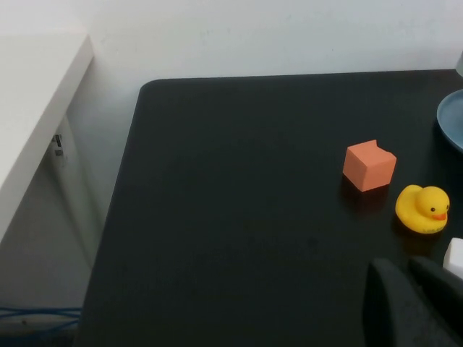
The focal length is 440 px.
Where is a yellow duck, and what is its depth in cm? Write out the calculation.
Position in the image: (423, 208)
Endpoints: (420, 232), (424, 188)
Size in pixels = √((424 - 420)² + (232 - 188)²) = 44 px
Real size ≈ 4.4 cm
Depth = focal length × real size / size in pixels = 440 × 4.4 / 44 = 44.0 cm
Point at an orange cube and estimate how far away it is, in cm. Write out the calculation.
Position in the image: (369, 165)
Endpoints: (343, 173), (395, 158)
Size in pixels = √((395 - 343)² + (173 - 158)²) = 54 px
Real size ≈ 6.1 cm
Depth = focal length × real size / size in pixels = 440 × 6.1 / 54 = 49.7 cm
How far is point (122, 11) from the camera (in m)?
0.655
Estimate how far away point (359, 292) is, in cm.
38.8
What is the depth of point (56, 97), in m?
0.541
